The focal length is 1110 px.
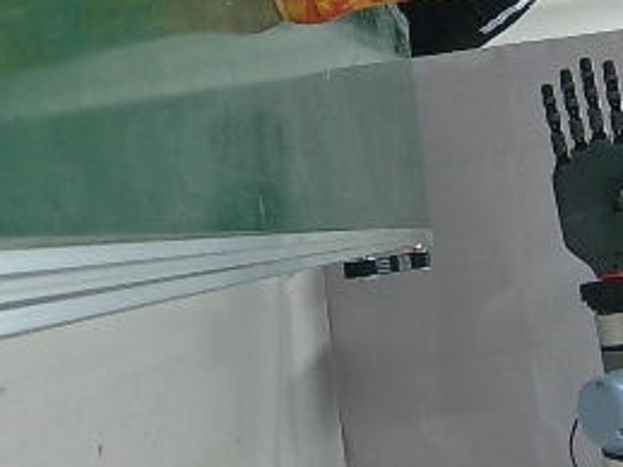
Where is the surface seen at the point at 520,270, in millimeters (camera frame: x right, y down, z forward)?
(316, 55, 1689)

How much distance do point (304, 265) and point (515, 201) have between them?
1.15 m

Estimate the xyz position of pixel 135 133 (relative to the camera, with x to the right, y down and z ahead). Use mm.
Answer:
(-51, -29, 325)

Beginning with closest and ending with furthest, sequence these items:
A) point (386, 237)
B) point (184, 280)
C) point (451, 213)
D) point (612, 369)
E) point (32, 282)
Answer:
point (32, 282) < point (184, 280) < point (386, 237) < point (612, 369) < point (451, 213)

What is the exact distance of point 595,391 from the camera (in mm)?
1214

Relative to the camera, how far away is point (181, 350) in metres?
1.01

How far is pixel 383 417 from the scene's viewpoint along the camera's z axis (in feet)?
5.72

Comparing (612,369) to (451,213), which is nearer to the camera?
(612,369)

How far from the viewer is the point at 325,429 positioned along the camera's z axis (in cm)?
163.2

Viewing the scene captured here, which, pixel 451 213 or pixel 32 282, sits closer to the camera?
pixel 32 282

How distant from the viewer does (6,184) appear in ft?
0.78

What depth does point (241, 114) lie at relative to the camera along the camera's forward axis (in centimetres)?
46.4

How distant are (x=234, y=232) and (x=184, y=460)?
595 millimetres

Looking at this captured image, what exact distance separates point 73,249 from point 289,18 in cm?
33.9

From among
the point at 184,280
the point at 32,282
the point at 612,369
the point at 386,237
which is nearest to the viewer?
the point at 32,282

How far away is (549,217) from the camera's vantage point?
5.515 ft

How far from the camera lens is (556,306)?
168.2cm

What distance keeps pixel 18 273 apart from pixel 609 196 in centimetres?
118.2

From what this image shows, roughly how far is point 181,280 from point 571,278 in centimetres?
138.6

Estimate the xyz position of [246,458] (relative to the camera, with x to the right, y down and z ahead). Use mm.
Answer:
(-68, 234, 1195)

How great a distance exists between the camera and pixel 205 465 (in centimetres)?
104.9

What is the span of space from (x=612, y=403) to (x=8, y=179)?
1.04 meters
